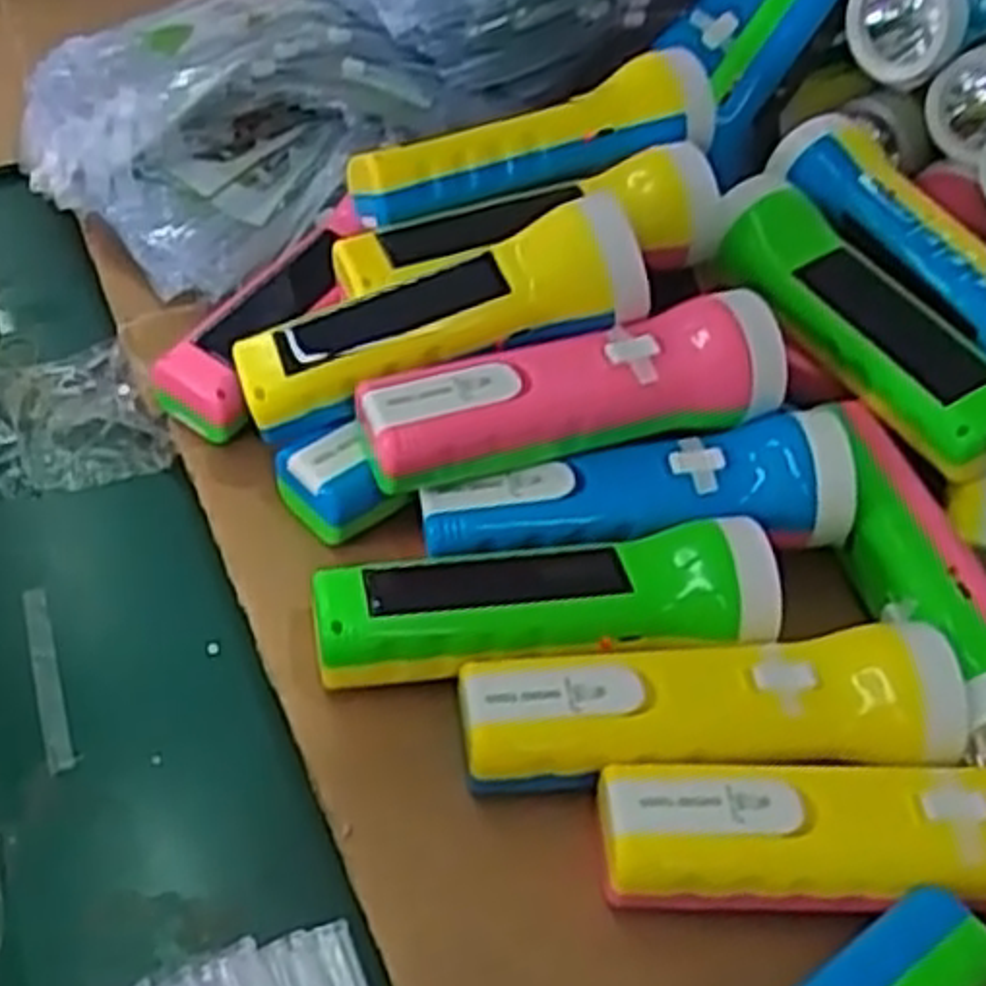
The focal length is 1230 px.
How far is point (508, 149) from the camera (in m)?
0.51
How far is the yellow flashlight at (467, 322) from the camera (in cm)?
48.6
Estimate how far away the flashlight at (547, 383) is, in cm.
47.5
